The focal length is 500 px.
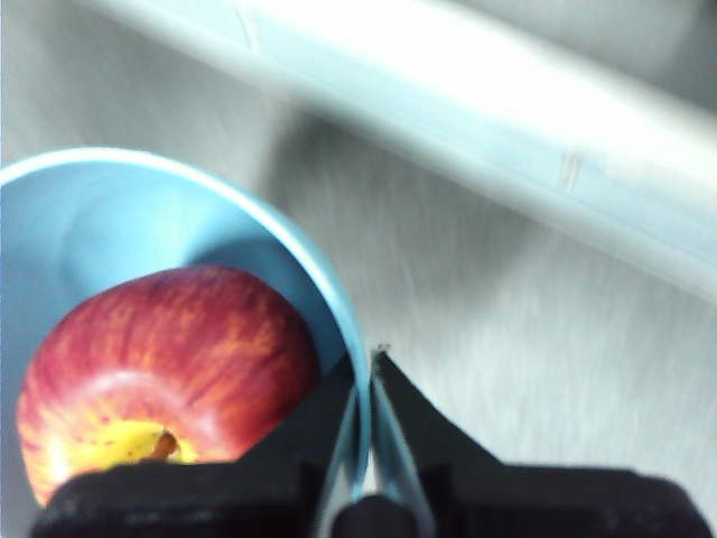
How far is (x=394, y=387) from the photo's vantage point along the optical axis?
107 millimetres

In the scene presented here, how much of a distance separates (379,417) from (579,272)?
0.433 ft

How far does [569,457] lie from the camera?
212mm

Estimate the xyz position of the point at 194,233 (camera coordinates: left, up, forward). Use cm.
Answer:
(5.3, 1.0, 15.5)

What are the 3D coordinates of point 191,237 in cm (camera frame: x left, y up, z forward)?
(5.4, 0.9, 15.6)

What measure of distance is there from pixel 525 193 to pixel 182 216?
131 millimetres

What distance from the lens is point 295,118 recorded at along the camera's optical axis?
0.728ft

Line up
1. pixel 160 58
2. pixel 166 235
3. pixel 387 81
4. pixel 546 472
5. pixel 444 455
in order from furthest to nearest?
pixel 160 58, pixel 387 81, pixel 166 235, pixel 444 455, pixel 546 472

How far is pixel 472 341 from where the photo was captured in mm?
215

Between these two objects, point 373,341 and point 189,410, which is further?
point 373,341

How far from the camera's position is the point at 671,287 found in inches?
7.72

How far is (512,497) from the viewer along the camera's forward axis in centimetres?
5.4

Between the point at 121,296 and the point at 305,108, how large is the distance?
0.124 metres

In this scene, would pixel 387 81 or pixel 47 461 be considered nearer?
pixel 47 461

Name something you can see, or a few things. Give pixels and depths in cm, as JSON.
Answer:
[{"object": "apple", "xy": [168, 358], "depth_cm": 11.9}, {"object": "bowl", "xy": [89, 214], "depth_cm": 14.9}]

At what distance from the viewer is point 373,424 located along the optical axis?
11.1cm

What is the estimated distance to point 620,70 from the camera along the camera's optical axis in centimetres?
19.1

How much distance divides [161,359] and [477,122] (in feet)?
0.490
